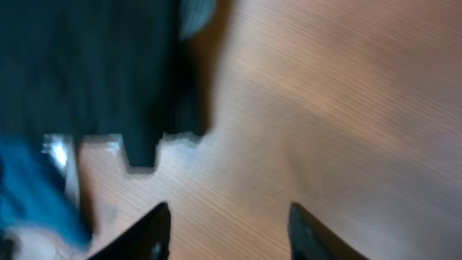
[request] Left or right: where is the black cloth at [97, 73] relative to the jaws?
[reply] left
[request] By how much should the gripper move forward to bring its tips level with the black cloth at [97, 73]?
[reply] about 8.8 cm
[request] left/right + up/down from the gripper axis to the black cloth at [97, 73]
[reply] left: 9.1 cm, up: 3.8 cm
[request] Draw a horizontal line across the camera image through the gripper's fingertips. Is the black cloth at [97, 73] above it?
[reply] yes
